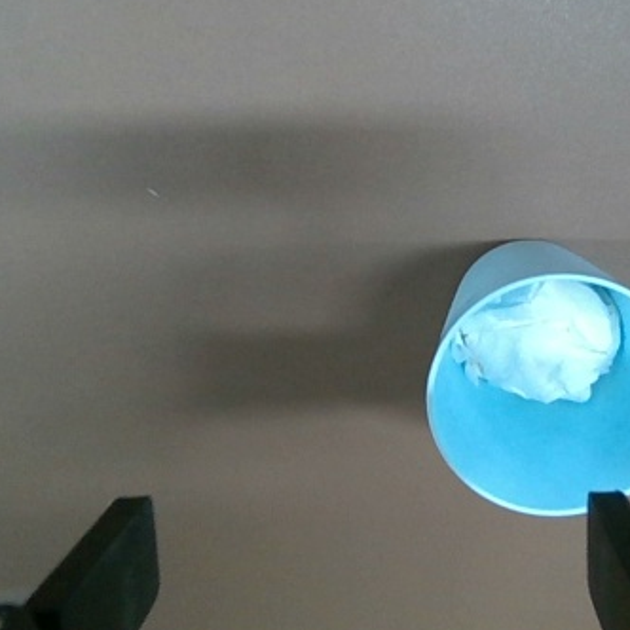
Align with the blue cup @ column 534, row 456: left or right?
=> Right
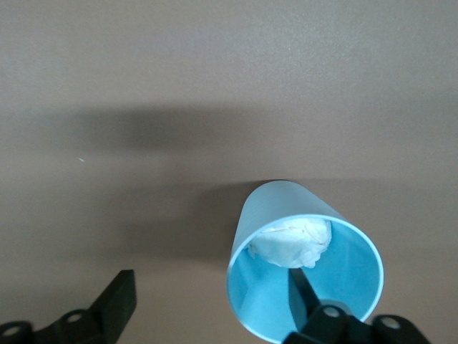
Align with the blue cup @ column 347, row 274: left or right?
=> Right
